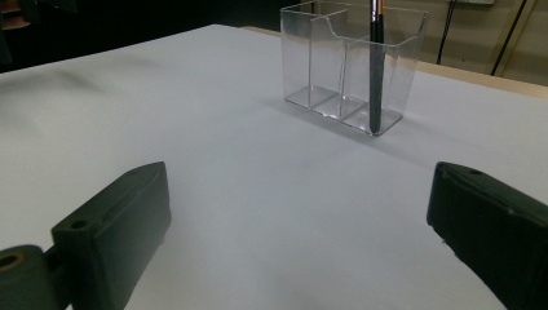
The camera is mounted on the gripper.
(1) For this image, determine the depth of point (208, 288). Use centimeters.
Solution: 15.4 centimeters
(2) For point (133, 213) and point (250, 100), whose distance to the camera is larger?
Solution: Point (250, 100)
(3) How far from the camera would you say point (343, 280) is? Use centimeters.
Solution: 15.3 centimeters
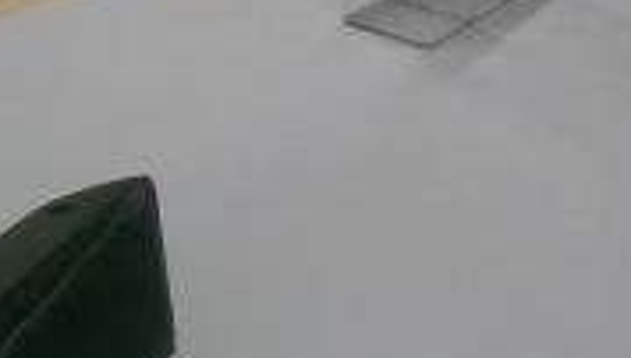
(4) For this image, determine the depth of point (246, 271). Use centimeters.
Solution: 25.6 centimeters
(5) For point (207, 154) and point (143, 72), whose distance to the camera is larger?
Solution: Point (143, 72)
(6) How far from the camera would you say point (384, 161) is? Use centimeters.
Solution: 30.5 centimeters
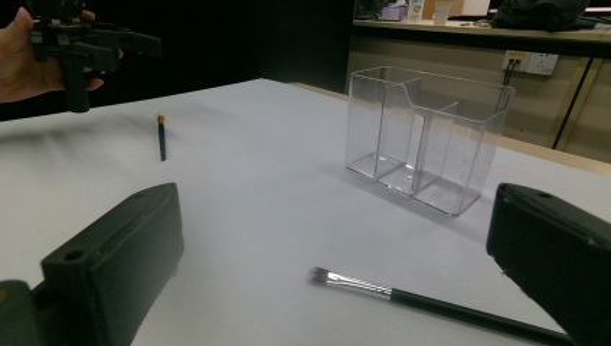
(7) For this image, determine the depth of point (322, 290). Use centimeters.
Solution: 19.5 centimeters
(8) For point (18, 61) and point (479, 116), whose distance to the camera is larger?
Solution: Point (18, 61)
(9) How far from the camera would you say point (444, 303) is? Use centimeters.
Solution: 17.9 centimeters
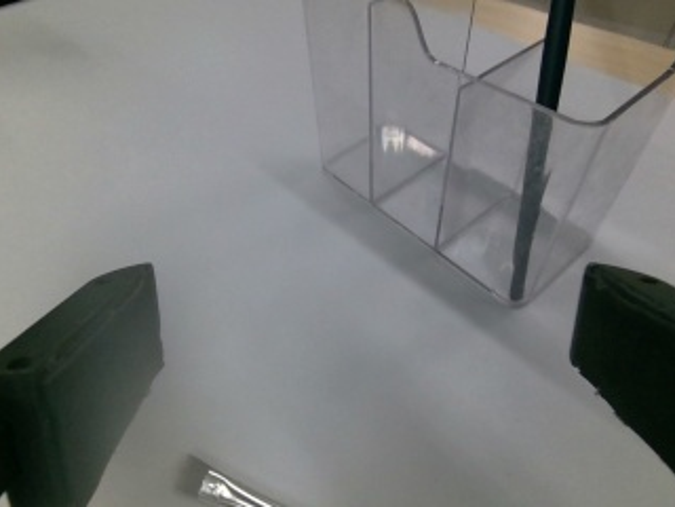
(10) For this image, determine the depth of point (157, 231). Use centimeters.
Solution: 22.3 centimeters
(11) For point (224, 220) and point (454, 309), whose distance to the camera is larger?
Solution: Point (224, 220)
(12) How far from the camera would you say point (26, 201) is? Use centimeters.
Solution: 24.3 centimeters
